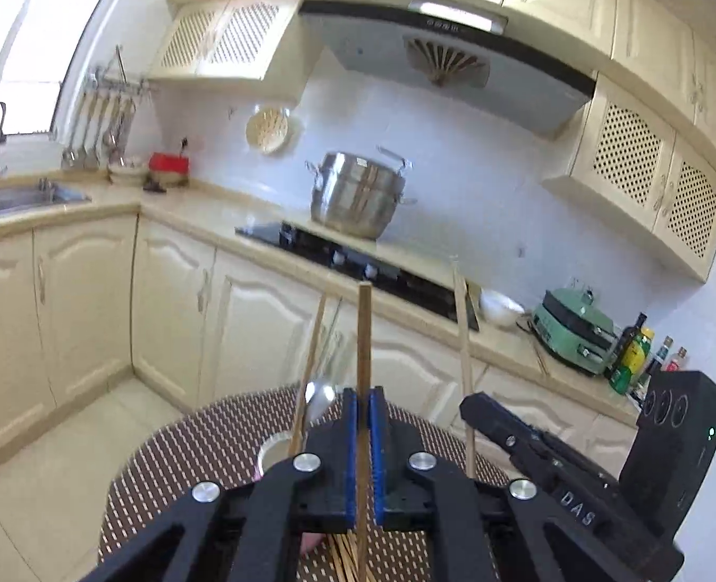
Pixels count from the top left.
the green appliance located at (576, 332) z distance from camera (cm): 75.7
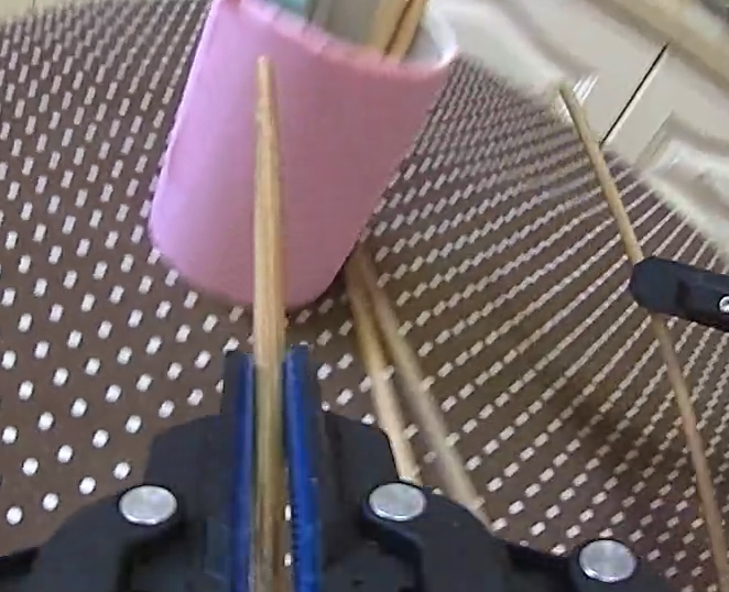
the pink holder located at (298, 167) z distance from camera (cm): 19.1
